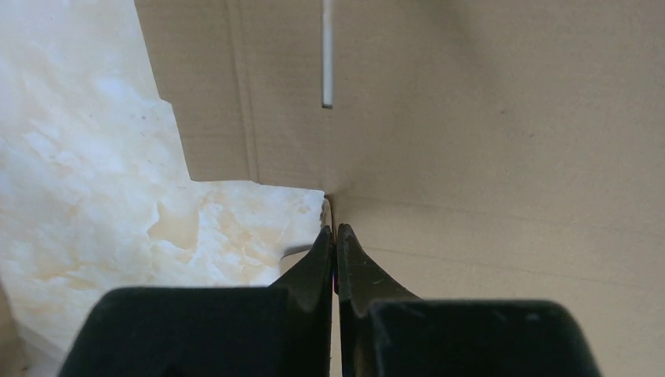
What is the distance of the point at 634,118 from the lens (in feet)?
0.387

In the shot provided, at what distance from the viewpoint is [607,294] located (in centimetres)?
15.9

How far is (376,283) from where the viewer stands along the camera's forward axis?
0.085m

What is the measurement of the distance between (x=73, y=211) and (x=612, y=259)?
0.286m

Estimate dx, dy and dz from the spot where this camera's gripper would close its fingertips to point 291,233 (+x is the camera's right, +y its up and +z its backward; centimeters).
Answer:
(-2.4, -0.4, -2.8)

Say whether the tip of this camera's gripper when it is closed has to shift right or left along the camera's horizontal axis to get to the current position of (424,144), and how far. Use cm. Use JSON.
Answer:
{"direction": "right", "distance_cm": 3.5}

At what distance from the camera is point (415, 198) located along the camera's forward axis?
15.1 centimetres

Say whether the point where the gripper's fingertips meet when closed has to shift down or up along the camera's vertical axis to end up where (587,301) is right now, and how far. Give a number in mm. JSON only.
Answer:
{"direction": "down", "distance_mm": 36}

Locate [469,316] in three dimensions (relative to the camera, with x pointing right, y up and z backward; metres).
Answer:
(0.013, -0.012, -0.032)

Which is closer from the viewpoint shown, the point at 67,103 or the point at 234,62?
the point at 234,62

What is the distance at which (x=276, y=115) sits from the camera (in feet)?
0.463

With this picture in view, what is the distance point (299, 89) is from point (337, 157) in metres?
0.033

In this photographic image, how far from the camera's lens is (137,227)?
0.197 m

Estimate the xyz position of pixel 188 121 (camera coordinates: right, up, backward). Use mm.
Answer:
(-65, 29, -147)

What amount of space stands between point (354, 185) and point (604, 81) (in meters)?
0.098

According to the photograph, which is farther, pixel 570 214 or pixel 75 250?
pixel 75 250

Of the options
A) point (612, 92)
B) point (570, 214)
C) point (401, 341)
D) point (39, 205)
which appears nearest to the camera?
point (401, 341)

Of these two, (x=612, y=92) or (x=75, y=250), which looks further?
(x=75, y=250)

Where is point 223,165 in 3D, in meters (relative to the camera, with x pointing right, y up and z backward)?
(-0.053, 0.011, -0.158)

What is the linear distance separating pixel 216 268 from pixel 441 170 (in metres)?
0.142

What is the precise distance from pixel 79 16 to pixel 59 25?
1.2 cm

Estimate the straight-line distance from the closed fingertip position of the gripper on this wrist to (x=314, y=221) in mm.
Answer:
24

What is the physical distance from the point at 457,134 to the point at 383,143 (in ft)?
0.097

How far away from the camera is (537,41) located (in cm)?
11.2

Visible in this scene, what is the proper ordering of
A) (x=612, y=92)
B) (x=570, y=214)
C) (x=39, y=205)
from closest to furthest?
(x=612, y=92) → (x=570, y=214) → (x=39, y=205)

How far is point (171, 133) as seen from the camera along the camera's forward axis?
0.159m

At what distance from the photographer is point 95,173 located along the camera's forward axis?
0.181 m
